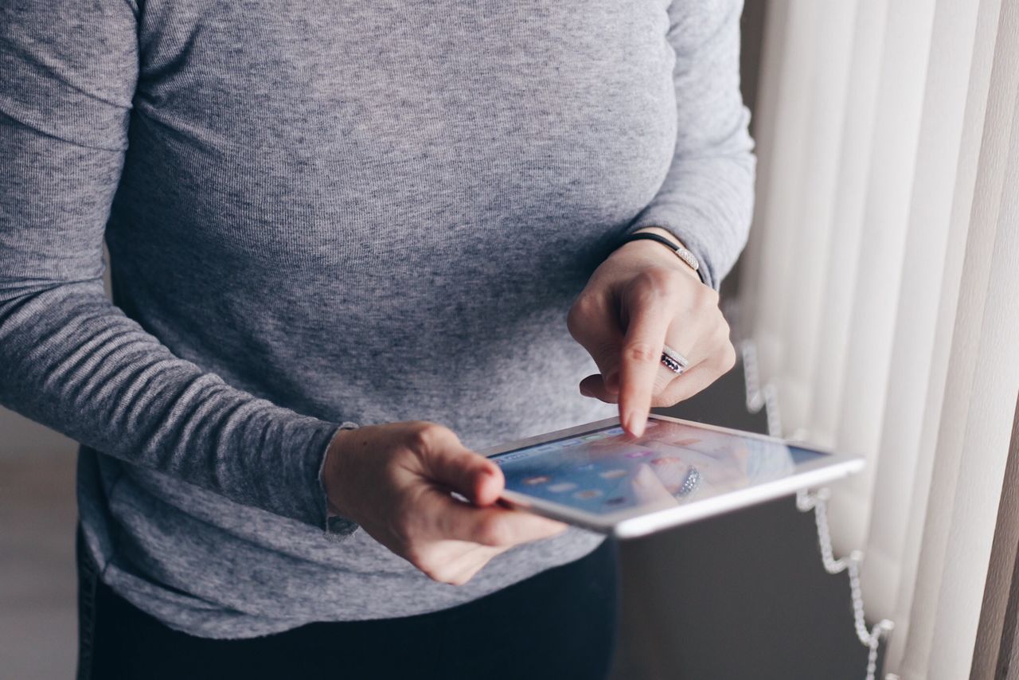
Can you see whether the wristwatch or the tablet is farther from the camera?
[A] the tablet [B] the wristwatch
[B]
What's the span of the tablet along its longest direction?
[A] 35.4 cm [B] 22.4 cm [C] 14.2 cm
[B]
